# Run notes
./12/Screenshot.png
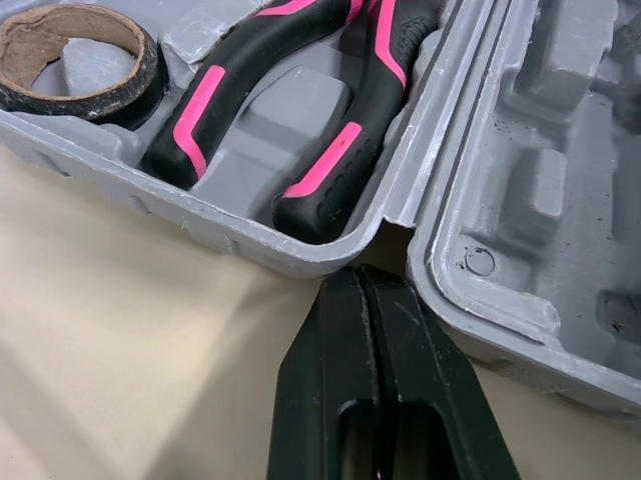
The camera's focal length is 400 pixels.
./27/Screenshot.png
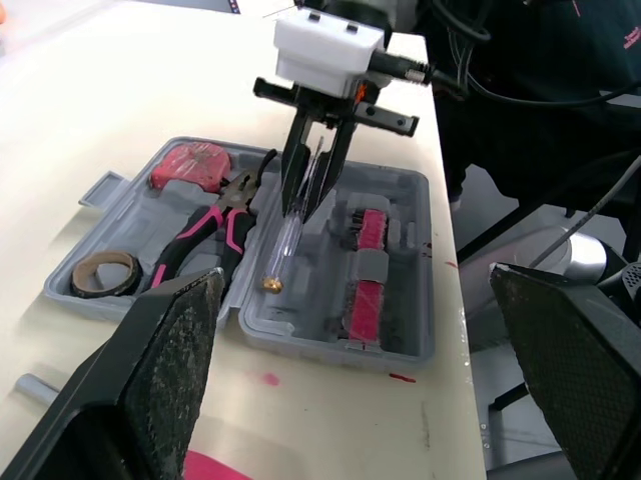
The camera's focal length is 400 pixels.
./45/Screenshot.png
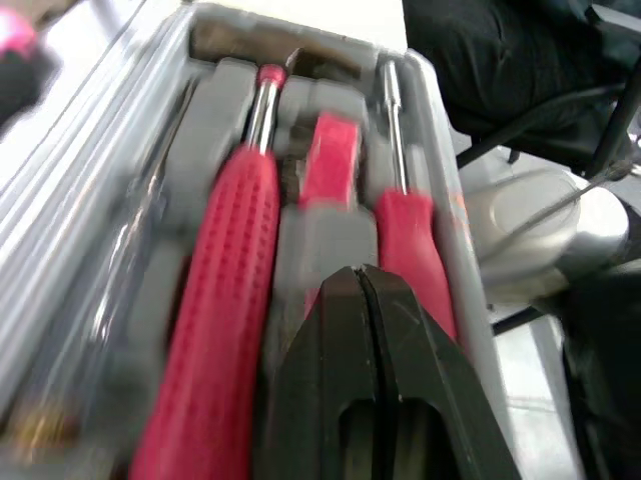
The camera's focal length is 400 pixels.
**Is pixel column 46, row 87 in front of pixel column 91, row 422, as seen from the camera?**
no

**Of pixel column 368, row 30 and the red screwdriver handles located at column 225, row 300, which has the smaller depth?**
the red screwdriver handles located at column 225, row 300

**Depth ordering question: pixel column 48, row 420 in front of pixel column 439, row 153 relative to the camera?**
yes

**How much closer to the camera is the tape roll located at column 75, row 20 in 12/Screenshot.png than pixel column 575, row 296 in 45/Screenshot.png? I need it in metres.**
0.119 m

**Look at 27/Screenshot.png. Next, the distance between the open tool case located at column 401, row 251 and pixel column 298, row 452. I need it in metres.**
0.151 m

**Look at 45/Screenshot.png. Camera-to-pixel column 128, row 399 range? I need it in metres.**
0.087 m

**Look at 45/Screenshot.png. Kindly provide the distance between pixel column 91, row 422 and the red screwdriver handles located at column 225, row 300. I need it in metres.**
0.037 m

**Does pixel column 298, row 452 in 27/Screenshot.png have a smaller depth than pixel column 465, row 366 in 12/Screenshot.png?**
no

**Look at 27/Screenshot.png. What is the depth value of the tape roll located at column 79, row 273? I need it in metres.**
0.251 m

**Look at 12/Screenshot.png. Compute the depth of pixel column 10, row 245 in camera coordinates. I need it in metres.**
0.095 m

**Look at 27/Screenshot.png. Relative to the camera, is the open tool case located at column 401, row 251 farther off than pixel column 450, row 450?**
yes

